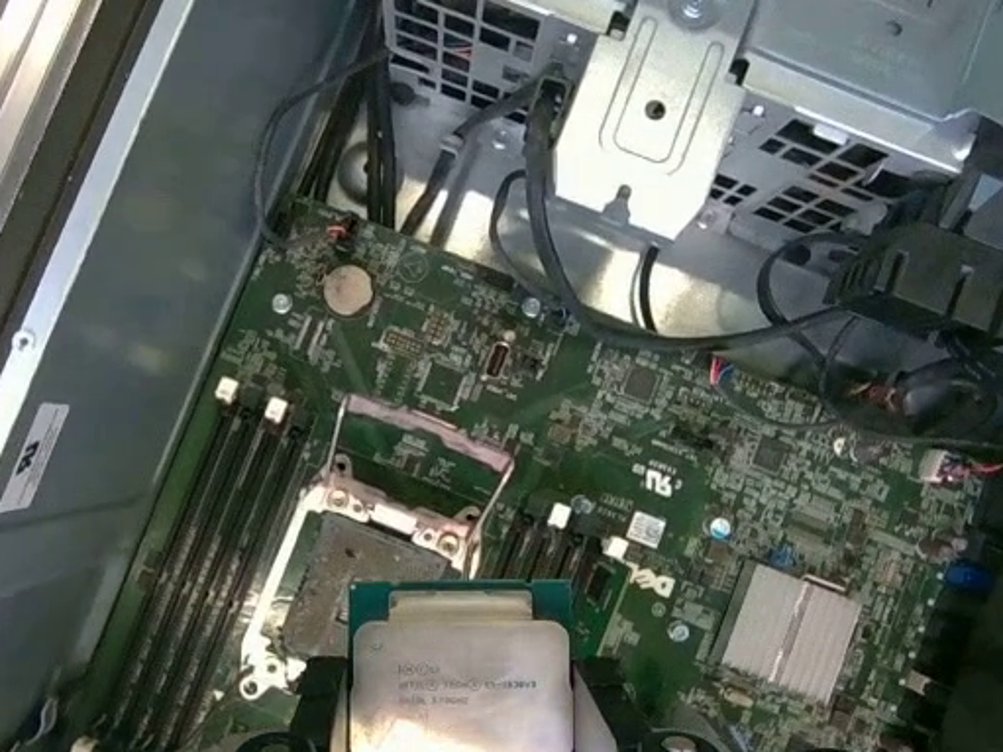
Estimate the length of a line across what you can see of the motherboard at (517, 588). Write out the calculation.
Actual size ≈ 31.0 cm
Opposite edges: (176, 458), (911, 738)
Size in pixels = sqrt((911 - 176)^2 + (738 - 458)^2) = 787 px
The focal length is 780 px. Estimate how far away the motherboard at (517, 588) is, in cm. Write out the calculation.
Distance from the camera = focal length * actual size / size in pixels = 780 * 31.0 / 787 = 30.7 cm
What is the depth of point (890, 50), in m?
0.235
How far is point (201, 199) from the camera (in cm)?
23.9
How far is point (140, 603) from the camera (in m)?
0.304
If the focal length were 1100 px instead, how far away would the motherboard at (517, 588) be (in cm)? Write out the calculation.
Distance from the camera = focal length * actual size / size in pixels = 1100 * 31.0 / 787 = 43.3 cm
